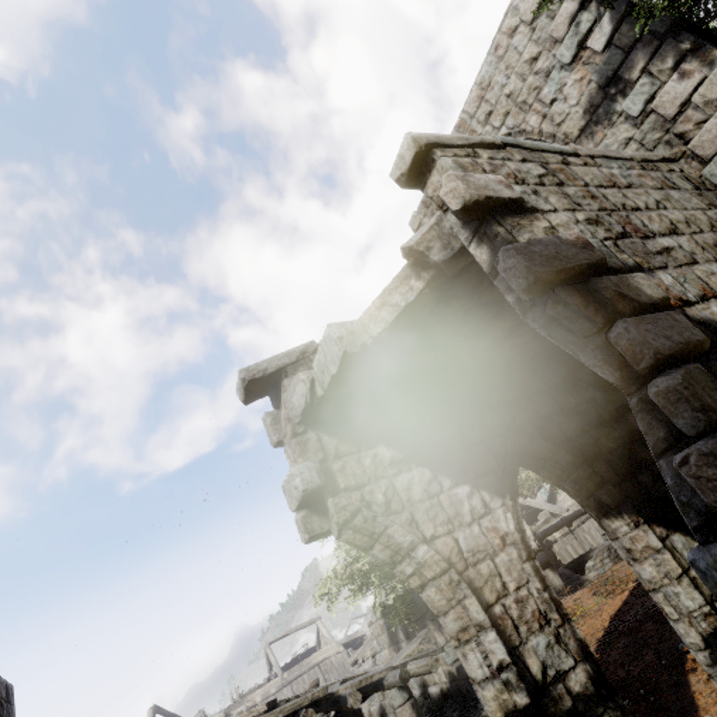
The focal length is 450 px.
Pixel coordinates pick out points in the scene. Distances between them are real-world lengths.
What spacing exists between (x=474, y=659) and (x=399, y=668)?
6.89 metres

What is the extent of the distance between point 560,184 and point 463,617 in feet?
14.8

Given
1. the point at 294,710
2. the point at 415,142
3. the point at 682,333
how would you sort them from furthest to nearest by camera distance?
the point at 294,710 > the point at 415,142 > the point at 682,333

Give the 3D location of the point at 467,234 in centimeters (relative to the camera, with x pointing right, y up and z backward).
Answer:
(93, 107, -379)

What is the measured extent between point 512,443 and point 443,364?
1.51 metres

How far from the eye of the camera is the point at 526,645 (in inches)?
188

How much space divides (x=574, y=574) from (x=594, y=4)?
14.4 metres

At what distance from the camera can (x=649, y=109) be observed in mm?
6551

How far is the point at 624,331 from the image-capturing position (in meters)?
2.94

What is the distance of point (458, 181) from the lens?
3.47 metres

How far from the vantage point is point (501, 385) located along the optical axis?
23.1 feet

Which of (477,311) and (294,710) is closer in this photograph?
(477,311)

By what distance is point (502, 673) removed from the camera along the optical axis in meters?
4.51

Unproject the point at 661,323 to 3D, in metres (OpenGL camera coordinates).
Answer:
(2.09, 0.25, -3.05)

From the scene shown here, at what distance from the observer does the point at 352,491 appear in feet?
17.2

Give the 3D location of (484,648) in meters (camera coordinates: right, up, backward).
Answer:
(1.25, -2.85, -4.59)

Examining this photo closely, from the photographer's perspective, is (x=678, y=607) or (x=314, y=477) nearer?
(x=314, y=477)

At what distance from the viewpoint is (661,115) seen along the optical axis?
641cm

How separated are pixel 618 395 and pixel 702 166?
12.2 ft

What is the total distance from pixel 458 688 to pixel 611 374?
12337 millimetres

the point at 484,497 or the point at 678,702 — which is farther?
the point at 678,702

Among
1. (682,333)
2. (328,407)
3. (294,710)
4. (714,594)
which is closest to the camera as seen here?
(714,594)

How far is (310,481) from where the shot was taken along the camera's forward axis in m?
5.10
